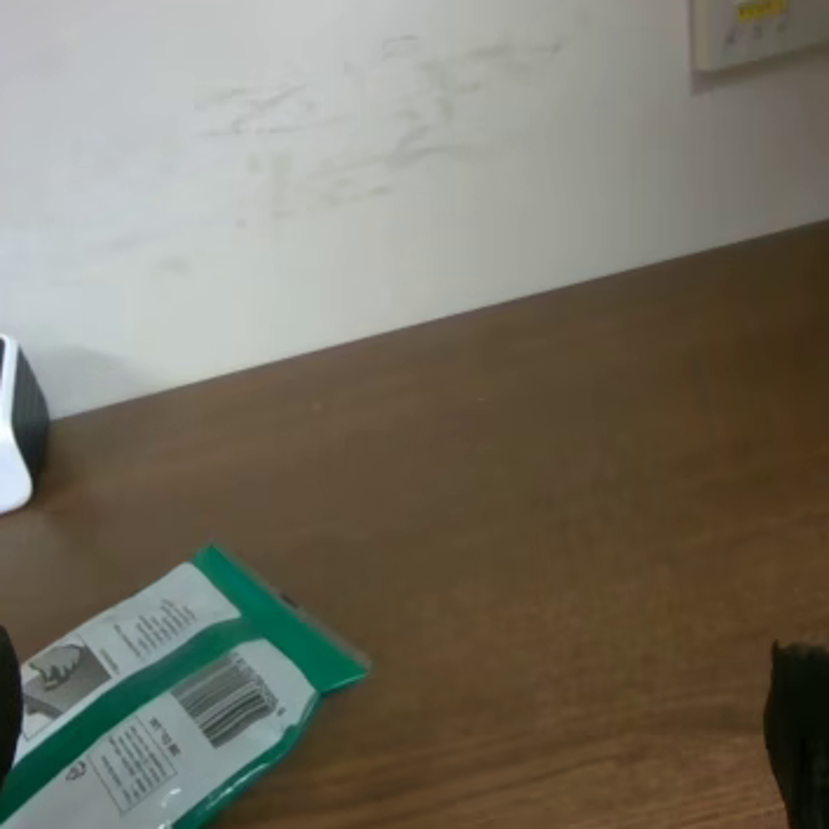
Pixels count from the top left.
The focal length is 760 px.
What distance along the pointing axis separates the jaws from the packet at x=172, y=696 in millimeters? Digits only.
161
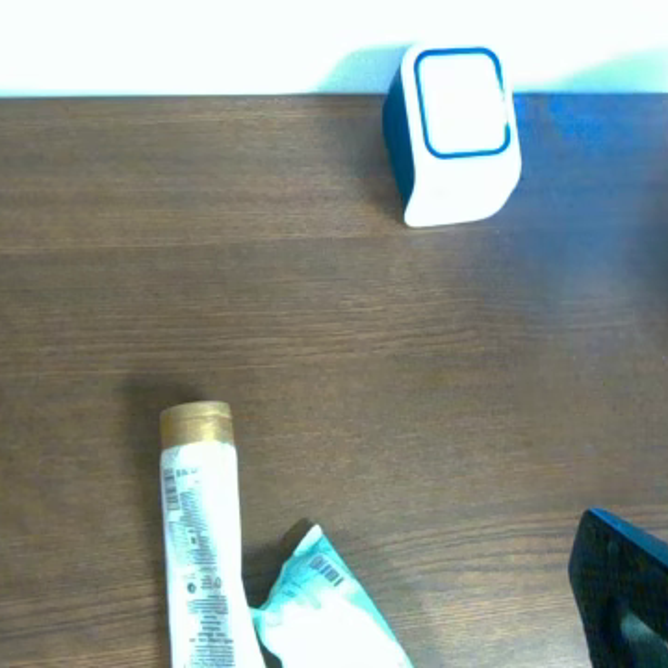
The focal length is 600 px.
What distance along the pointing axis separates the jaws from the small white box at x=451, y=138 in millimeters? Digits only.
406
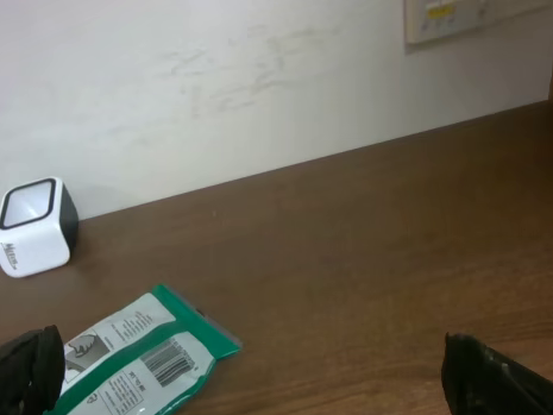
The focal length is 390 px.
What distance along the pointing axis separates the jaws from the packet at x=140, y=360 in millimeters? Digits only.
161
